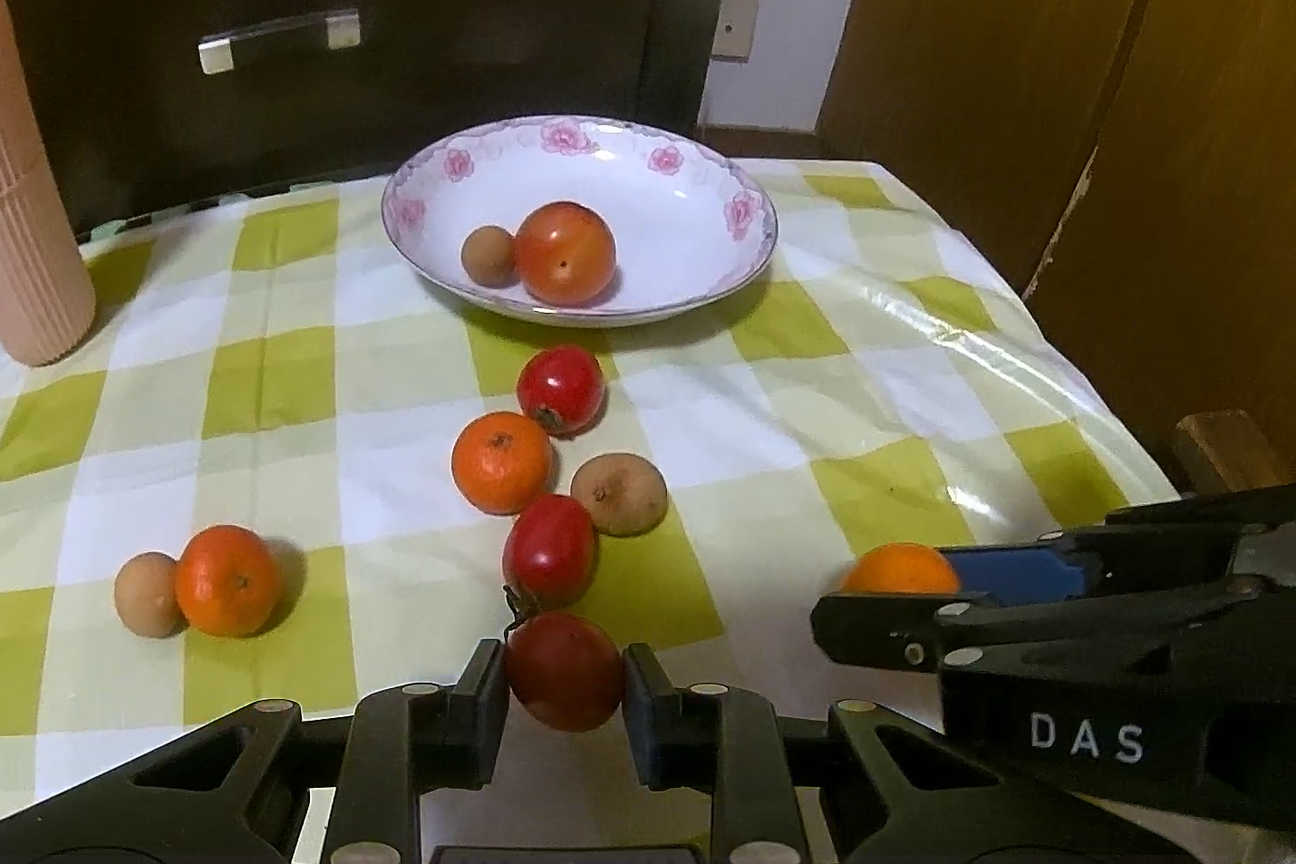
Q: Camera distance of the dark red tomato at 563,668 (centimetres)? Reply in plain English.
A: Somewhere near 14.3 cm.
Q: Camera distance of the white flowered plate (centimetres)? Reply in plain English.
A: Somewhere near 33.5 cm.
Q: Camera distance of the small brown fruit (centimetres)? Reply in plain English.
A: Somewhere near 27.2 cm.
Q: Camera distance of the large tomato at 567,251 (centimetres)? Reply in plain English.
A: Somewhere near 26.1 cm.
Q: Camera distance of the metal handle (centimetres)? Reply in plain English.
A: Somewhere near 28.1 cm.
